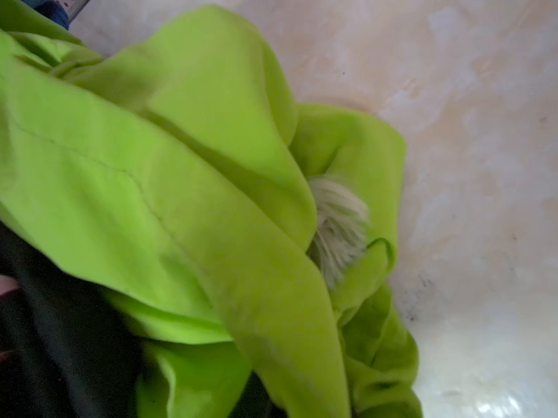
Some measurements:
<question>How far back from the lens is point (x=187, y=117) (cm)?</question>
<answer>About 7.6 cm</answer>
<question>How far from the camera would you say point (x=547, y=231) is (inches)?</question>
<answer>About 3.4 in</answer>
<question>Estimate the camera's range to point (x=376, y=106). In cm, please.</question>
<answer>About 11.5 cm</answer>
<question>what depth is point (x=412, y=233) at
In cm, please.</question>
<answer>About 10.6 cm</answer>
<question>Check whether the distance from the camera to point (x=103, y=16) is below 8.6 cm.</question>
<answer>No</answer>
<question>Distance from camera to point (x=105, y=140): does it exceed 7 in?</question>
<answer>No</answer>
